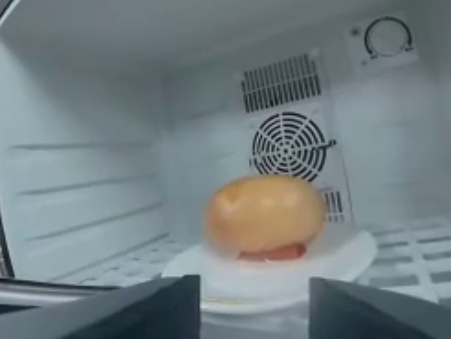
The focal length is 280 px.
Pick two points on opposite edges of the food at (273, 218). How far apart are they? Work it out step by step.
Actual size: about 8.3 cm
Edges: (206, 218), (323, 218)
Size in pixels = 323 - 206 = 117 px
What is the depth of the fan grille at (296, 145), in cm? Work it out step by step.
Actual size: about 8.1 cm
Edges: (253, 139), (328, 150)
Size in pixels = sqrt((328 - 253)^2 + (150 - 139)^2) = 76 px
Depth = focal length * actual size / size in pixels = 280 * 8.1 / 76 = 29.8 cm
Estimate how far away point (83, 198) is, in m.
0.245
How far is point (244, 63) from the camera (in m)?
0.310
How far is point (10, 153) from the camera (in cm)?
18.9
